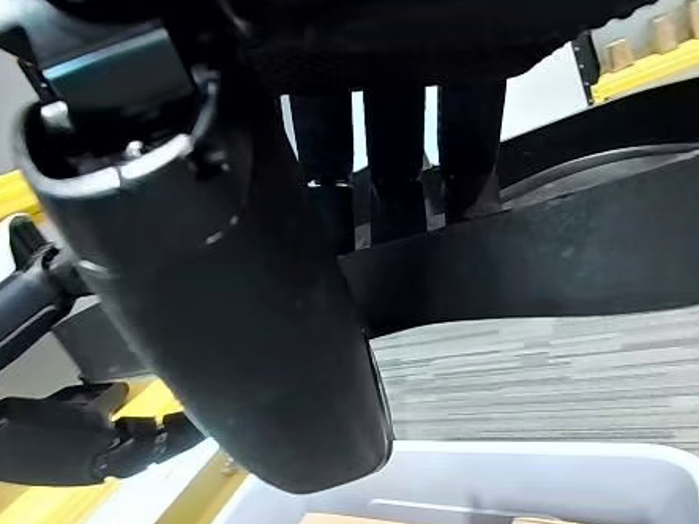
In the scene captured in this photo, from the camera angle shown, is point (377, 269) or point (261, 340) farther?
point (377, 269)

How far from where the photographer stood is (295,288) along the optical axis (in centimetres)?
7.1

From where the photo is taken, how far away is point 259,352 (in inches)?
2.84

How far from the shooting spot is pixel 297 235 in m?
0.070

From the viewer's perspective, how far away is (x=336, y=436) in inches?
3.46

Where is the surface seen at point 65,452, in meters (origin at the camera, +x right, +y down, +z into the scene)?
(-0.138, 0.093, 0.231)

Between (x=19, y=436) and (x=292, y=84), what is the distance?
217mm

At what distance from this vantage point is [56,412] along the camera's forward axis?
22.9 centimetres

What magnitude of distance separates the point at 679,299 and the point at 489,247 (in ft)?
0.119

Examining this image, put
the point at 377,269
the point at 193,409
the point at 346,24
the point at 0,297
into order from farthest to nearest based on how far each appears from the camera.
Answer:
1. the point at 0,297
2. the point at 377,269
3. the point at 193,409
4. the point at 346,24

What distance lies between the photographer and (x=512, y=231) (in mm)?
94

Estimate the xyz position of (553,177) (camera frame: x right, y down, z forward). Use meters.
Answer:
(0.073, -0.030, 0.171)

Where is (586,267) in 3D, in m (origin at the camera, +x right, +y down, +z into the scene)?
(0.045, 0.001, 0.092)

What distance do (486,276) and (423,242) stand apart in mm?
15

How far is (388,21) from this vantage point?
0.057 m

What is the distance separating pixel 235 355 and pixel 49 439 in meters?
0.208

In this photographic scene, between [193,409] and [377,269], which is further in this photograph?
[377,269]

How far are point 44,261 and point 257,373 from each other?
17.6 cm

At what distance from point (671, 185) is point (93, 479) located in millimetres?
283

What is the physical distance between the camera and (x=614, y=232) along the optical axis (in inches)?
3.48

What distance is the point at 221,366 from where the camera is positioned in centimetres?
7.2

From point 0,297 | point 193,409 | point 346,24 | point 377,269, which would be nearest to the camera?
point 346,24
